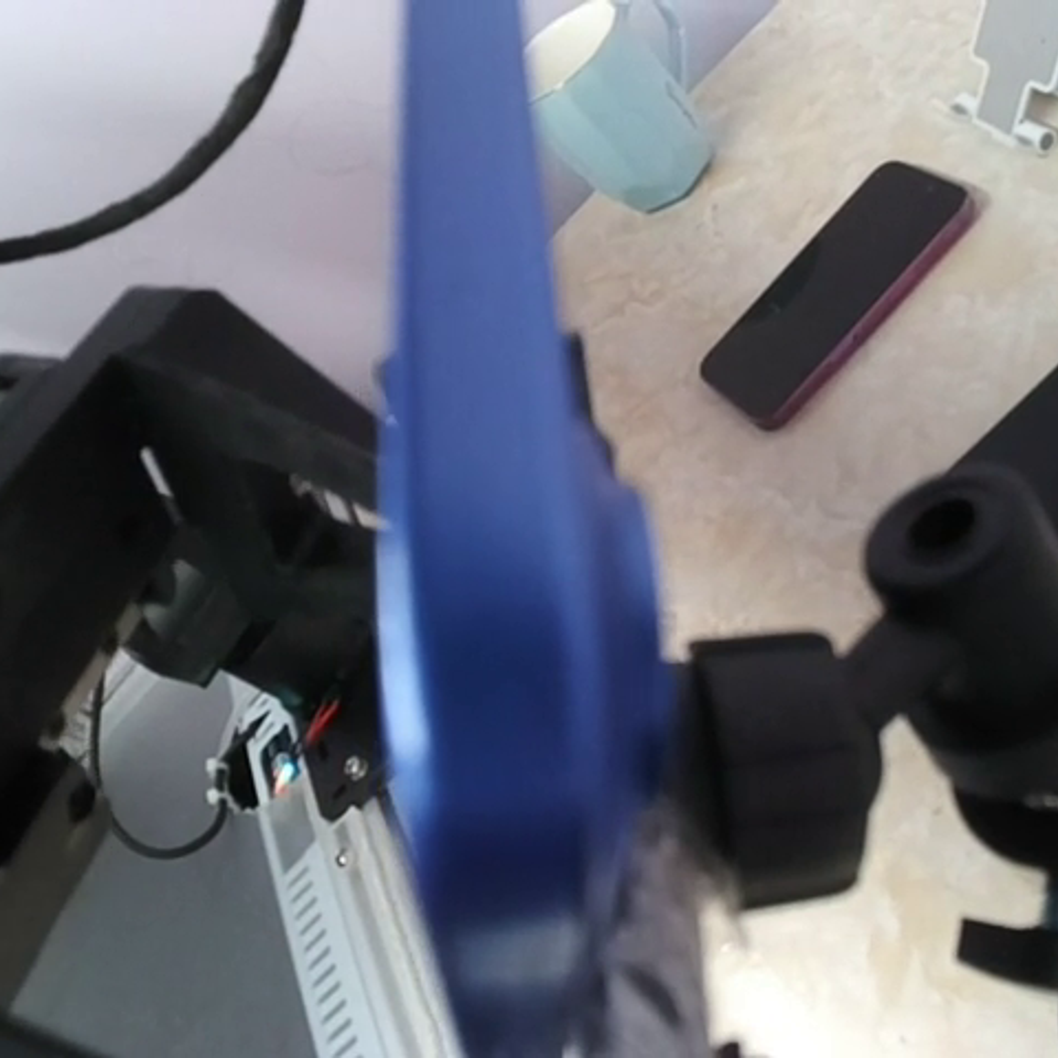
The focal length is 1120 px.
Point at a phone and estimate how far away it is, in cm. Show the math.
Position in the image: (909, 214)
Edges: (732, 404), (940, 179)
Apparent span = √((940 − 732)² + (404 − 179)²) = 306 px
Physical span ≈ 14.6 cm
Depth = focal length × physical span ÷ apparent span = 1120 × 14.6 ÷ 306 = 53.4 cm
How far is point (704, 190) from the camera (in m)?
0.644
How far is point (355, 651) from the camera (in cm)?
61.4
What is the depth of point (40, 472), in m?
0.162
